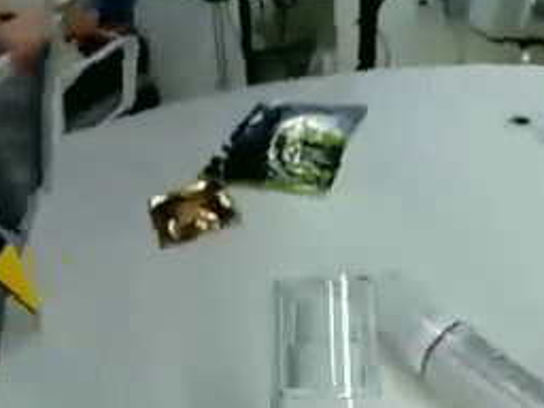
(1) Distance of the surface at (185, 168) from the lens?
Solution: 15.6 inches
(2) Of the two, the surface at (283, 107) and the surface at (347, 15), which is closest to the camera?
Solution: the surface at (283, 107)
(3) Quick sanity check: the surface at (462, 156) more than 9 inches out from the camera?
Solution: yes
(4) Would you say the surface at (200, 383) lies more than 10 inches from where the camera is?
Solution: no
(5) which is deeper the surface at (249, 15) or the surface at (226, 209)
Solution: the surface at (249, 15)
